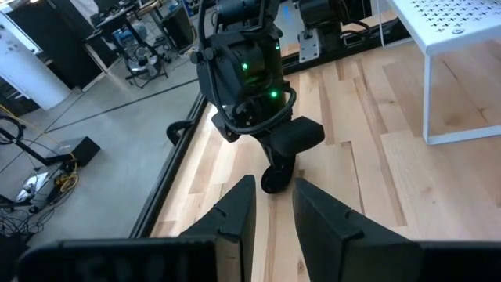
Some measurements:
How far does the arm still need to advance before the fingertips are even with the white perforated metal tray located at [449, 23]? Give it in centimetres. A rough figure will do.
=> 20 cm.
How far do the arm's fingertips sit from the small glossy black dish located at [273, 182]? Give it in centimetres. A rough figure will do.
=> 29 cm.
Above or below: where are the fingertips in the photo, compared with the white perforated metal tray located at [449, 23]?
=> Below.
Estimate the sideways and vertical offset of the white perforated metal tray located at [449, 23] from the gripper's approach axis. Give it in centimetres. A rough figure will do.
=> 20 cm right and 8 cm up.
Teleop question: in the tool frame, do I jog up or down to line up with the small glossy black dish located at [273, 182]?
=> Down.
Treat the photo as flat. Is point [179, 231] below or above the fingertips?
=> Below.
